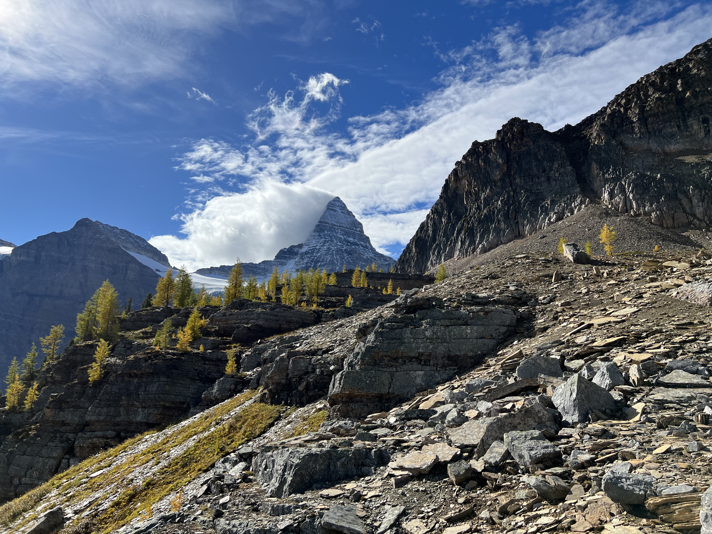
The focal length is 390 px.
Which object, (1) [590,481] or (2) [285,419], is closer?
(1) [590,481]

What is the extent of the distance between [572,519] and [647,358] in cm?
1103

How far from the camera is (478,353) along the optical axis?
25.5 metres

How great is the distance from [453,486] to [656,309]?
1765 centimetres

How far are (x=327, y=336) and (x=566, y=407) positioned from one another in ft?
138

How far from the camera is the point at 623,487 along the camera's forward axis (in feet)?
25.6

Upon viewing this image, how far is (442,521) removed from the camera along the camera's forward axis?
9.88 m

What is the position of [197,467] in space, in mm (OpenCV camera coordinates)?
(-11868, 15059, 29062)

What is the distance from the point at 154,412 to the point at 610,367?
63131 mm

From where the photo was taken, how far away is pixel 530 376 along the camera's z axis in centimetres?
1809

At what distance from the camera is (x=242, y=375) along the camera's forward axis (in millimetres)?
57219

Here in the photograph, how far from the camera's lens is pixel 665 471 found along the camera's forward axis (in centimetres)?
842

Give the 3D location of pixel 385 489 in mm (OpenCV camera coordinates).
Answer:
(943, 7010, 12219)

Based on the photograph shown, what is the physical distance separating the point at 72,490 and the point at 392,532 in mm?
42377

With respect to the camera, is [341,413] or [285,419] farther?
[285,419]

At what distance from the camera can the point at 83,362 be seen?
255 ft

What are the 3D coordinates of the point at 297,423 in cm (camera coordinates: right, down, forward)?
(-434, 1165, 2883)

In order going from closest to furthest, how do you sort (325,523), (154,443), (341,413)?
(325,523), (341,413), (154,443)

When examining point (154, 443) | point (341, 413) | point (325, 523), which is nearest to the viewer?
point (325, 523)

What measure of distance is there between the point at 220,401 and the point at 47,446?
3030 cm

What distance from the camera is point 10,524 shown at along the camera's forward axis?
36625 millimetres

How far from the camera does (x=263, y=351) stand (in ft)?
211

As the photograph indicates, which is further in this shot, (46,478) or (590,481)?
(46,478)
